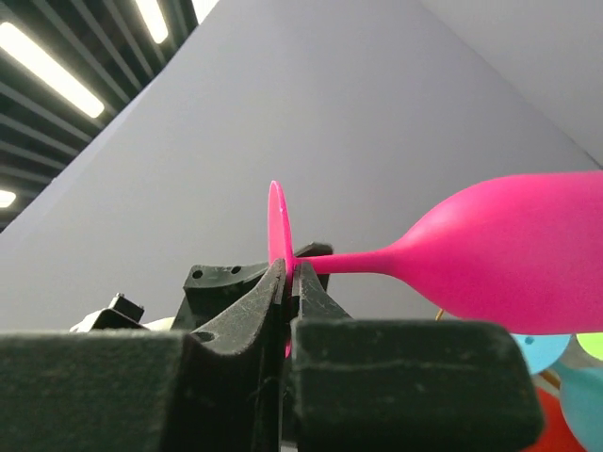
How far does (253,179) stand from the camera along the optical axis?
26.37 inches

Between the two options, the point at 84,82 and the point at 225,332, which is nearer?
the point at 225,332

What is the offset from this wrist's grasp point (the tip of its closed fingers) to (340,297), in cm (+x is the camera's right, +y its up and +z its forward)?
(6.3, -12.1, 54.4)

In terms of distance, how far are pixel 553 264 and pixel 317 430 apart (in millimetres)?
149

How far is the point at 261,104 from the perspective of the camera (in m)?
0.665

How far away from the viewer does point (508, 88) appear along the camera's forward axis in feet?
2.285

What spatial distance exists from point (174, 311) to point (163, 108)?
14.34 inches

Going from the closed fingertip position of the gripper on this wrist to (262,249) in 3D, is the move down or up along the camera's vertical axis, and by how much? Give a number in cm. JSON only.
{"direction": "down", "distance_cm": 3.0}

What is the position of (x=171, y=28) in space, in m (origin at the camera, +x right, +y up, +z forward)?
(-1.134, 1.617, 3.048)

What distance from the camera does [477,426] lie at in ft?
0.093

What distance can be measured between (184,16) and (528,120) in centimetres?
318.1

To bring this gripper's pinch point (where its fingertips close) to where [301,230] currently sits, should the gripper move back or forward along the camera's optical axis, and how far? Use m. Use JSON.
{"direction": "forward", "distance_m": 0.529}

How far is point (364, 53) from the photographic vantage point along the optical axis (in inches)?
26.41

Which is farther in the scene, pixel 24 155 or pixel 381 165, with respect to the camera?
pixel 24 155

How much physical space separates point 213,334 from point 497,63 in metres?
0.773

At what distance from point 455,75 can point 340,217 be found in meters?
0.340

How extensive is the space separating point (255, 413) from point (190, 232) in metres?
0.637

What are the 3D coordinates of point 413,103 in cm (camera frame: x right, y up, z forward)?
(19.3, 22.2, 68.2)

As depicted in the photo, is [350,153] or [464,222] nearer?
[464,222]

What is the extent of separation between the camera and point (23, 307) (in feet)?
2.162

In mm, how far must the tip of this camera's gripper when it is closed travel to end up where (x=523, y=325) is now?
98

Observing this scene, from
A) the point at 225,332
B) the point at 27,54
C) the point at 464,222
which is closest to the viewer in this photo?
the point at 225,332

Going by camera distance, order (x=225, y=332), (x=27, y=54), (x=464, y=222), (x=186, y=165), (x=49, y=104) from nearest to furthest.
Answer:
(x=225, y=332)
(x=464, y=222)
(x=186, y=165)
(x=27, y=54)
(x=49, y=104)

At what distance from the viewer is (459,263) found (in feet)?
0.507

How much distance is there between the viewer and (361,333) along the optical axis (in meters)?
0.033

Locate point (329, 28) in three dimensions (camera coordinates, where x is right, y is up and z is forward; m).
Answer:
(0.037, 0.351, 0.664)

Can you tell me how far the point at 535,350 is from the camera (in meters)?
0.290
